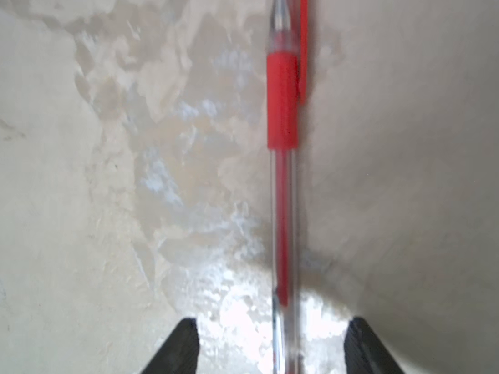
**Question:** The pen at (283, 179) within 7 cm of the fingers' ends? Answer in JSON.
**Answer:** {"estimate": true}

